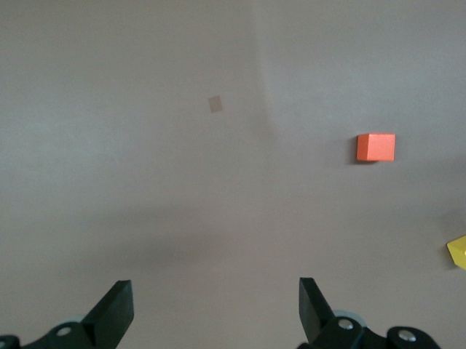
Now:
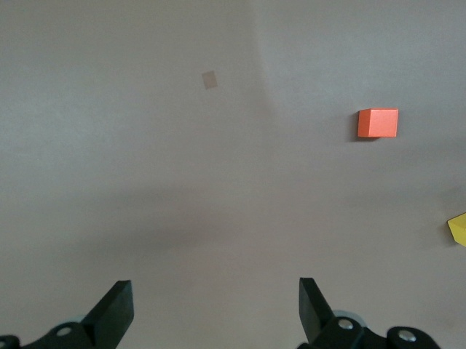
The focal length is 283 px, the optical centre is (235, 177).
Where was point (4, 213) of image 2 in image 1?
[11, 228]
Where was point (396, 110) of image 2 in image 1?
[393, 135]
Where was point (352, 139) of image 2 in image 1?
[351, 162]
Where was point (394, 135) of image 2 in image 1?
[391, 159]
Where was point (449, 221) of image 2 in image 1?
[448, 244]
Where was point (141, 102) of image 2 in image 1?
[150, 123]
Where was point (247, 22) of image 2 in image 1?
[251, 52]
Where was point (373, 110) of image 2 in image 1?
[371, 135]
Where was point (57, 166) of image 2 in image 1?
[66, 183]
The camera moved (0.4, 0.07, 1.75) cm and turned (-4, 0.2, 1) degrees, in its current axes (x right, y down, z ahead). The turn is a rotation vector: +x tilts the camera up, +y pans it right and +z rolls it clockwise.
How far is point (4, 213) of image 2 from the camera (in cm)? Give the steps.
In image 1: (11, 228)
Lens distortion: small
With the camera's turn undone = (11, 228) rotated by (4, -0.2, -1) degrees = (13, 212)
Disparity in x = 13 − 4 = 9 px, too small to triangulate
Depth ≈ 57.2 cm
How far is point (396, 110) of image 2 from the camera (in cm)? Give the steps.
In image 1: (393, 135)
Lens distortion: small
With the camera's turn undone = (393, 135) rotated by (4, -0.2, -1) degrees = (393, 112)
Disparity in x = 393 − 396 = -3 px, too small to triangulate
Depth ≈ 48.4 cm
